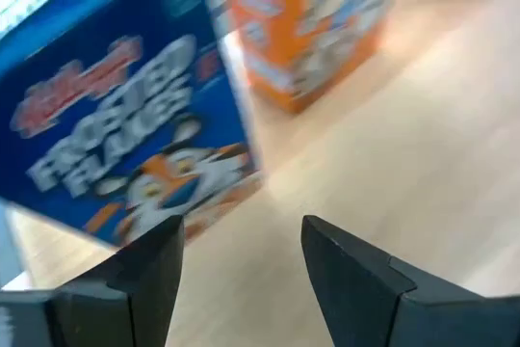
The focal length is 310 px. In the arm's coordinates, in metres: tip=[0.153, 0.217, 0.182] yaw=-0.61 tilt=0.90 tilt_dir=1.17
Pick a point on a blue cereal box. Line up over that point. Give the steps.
Blue cereal box: pixel (74, 112)
Where the gripper would land: (265, 262)
Gap right in the picture ≈ -0.027 m
Gap up in the picture ≈ 0.009 m
Picture right, in the arm's axes = (cos(yaw), sin(yaw)) = (cos(-0.61), sin(-0.61)) = (0.820, -0.573)
Picture up, in the arm's axes = (-sin(yaw), cos(yaw)) = (0.573, 0.820)
Move = gap right × picture right + gap up × picture up = -0.027 × (0.820, -0.573) + 0.009 × (0.573, 0.820) = (-0.017, 0.023) m
New position = tip + move = (0.153, 0.217) + (-0.017, 0.023) = (0.136, 0.240) m
Distance to move = √((-0.017)² + 0.023²) = 0.029 m
Lined up already (within 0.02 m)? 0.029 ≥ 0.02, so no
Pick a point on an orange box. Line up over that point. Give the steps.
Orange box: pixel (309, 39)
Where the gripper would land: (265, 262)
Gap right in the picture ≈ 0.034 m
Gap up in the picture ≈ 0.084 m
Picture right, in the arm's axes = (cos(yaw), sin(yaw)) = (cos(-0.61), sin(-0.61)) = (0.820, -0.573)
Picture up, in the arm's axes = (-sin(yaw), cos(yaw)) = (0.573, 0.820)
Move = gap right × picture right + gap up × picture up = 0.034 × (0.820, -0.573) + 0.084 × (0.573, 0.820) = (0.076, 0.049) m
New position = tip + move = (0.153, 0.217) + (0.076, 0.049) = (0.229, 0.266) m
Distance to move = √(0.076² + 0.049²) = 0.090 m
Lined up already (within 0.02 m)? 0.090 ≥ 0.02, so no
